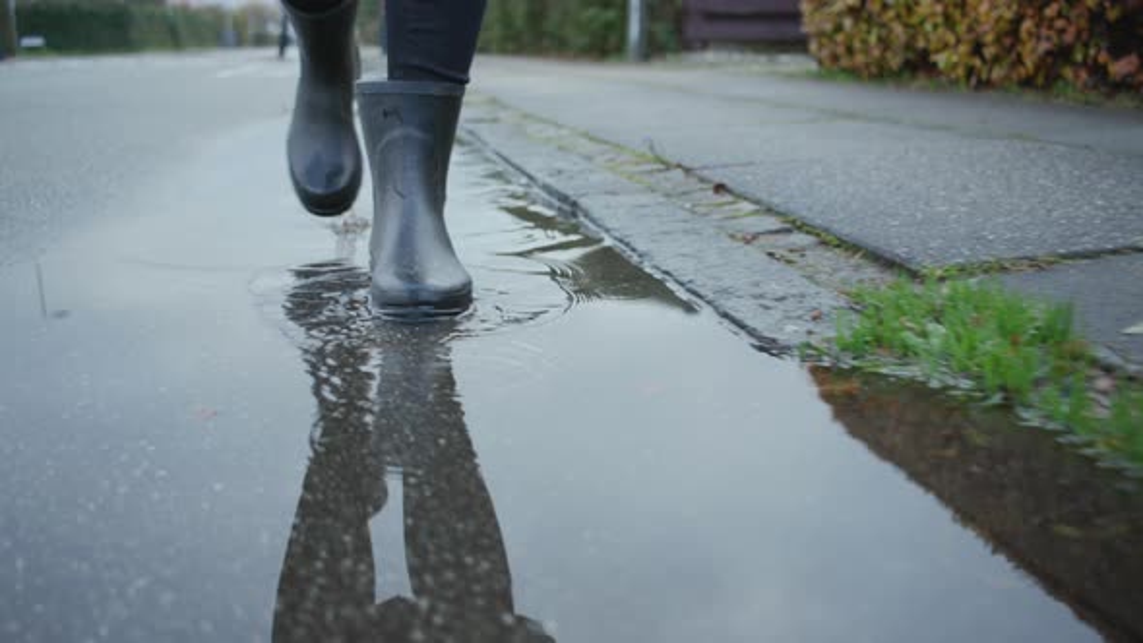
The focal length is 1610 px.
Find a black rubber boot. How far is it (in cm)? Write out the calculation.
Pixel: (411, 198)
Edges: (405, 82), (419, 316)
Apparent size = √((419 − 405)² + (316 − 82)²) = 234 px
Actual size ≈ 25.0 cm
Depth = focal length × actual size ÷ apparent size = 1610 × 25.0 ÷ 234 = 172.0 cm
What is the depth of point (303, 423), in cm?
136.2
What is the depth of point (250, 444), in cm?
132.6
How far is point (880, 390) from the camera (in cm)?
141.5
